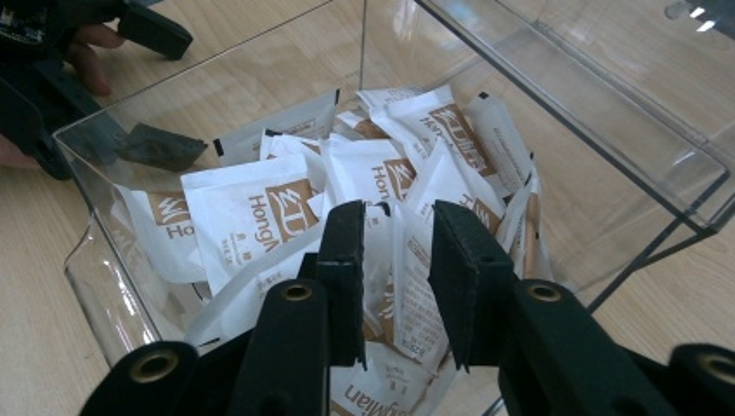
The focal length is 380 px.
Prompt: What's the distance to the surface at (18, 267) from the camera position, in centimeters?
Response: Approximately 19.8 centimeters.

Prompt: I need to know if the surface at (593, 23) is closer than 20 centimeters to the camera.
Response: Nope.

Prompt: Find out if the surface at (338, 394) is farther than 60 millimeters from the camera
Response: Yep.

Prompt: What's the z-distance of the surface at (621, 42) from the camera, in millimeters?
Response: Approximately 293 millimeters.

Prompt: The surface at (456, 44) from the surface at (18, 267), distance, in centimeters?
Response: Approximately 24.5 centimeters.

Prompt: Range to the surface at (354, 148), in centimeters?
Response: Approximately 16.2 centimeters.

